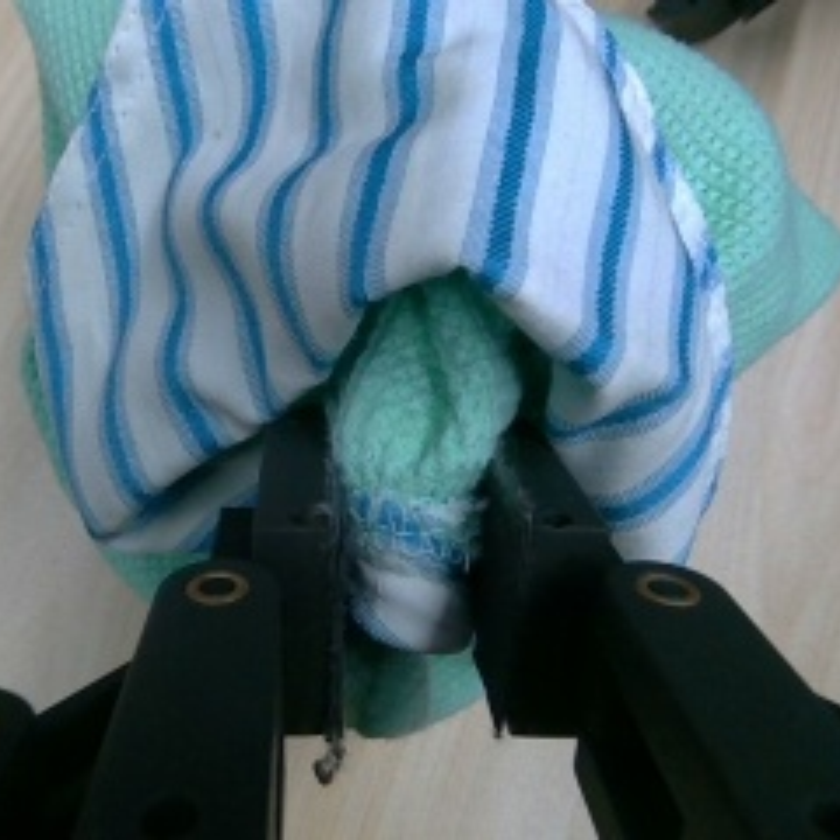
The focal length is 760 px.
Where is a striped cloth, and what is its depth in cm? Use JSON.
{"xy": [358, 225], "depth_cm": 7.5}
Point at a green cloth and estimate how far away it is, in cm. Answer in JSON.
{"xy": [428, 397], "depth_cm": 8.9}
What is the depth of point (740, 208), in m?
0.091
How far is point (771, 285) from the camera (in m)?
0.098
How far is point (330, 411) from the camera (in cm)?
9.3
